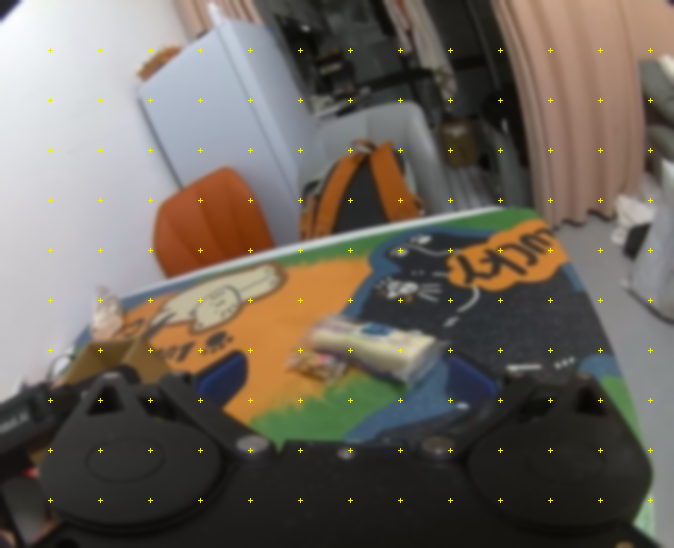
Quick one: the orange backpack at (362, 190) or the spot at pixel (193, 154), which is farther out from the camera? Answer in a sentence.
Ranking the spot at pixel (193, 154) and the orange backpack at (362, 190) by depth, the farther comes out as the spot at pixel (193, 154).
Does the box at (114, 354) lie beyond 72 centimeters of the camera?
No
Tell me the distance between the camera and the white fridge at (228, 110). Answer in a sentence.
The depth at the white fridge at (228, 110) is 100.6 centimeters.
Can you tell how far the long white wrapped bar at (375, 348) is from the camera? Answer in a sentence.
Measured from the camera, the long white wrapped bar at (375, 348) is 26.2 centimeters away.
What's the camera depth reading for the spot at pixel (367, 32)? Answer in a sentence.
Measured from the camera, the spot at pixel (367, 32) is 251.0 centimeters away.
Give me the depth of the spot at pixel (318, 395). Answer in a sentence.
In this image, the depth of the spot at pixel (318, 395) is roughly 27.9 centimeters.
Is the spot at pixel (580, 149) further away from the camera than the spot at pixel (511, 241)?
Yes
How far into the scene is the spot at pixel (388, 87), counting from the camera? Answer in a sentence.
In this image, the depth of the spot at pixel (388, 87) is roughly 270.7 centimeters.
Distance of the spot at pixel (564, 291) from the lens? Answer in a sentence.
In camera coordinates, the spot at pixel (564, 291) has a depth of 26.1 centimeters.
